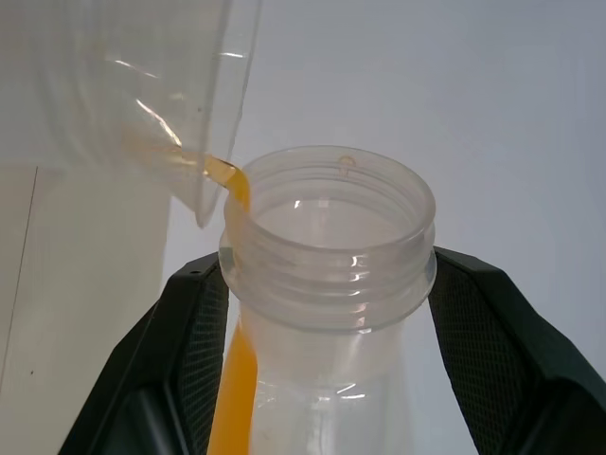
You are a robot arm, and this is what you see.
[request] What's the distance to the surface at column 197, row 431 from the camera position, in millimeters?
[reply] I'd say 69 millimeters.
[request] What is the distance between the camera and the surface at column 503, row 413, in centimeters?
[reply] The surface at column 503, row 413 sits about 6.5 centimeters away.
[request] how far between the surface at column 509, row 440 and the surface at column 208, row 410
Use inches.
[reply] About 2.2 inches.
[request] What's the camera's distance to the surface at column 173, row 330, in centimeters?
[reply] Approximately 6.5 centimeters.
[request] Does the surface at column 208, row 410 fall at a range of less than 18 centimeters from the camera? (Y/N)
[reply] Y.
